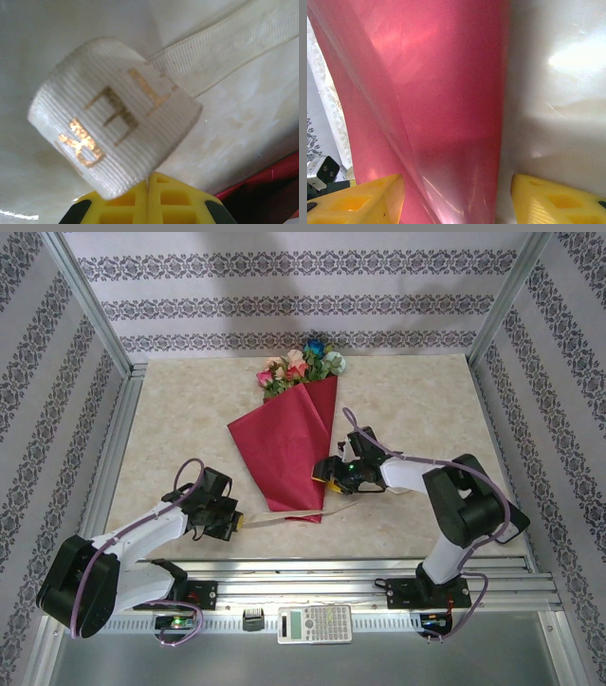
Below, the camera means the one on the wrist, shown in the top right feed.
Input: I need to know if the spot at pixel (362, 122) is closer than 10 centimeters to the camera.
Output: nope
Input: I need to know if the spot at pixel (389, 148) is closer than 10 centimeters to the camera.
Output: nope
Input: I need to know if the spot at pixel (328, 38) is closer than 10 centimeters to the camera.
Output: nope
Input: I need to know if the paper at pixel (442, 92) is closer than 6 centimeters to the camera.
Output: nope
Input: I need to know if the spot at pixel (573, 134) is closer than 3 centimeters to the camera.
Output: nope
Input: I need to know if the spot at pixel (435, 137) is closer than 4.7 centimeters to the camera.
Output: nope
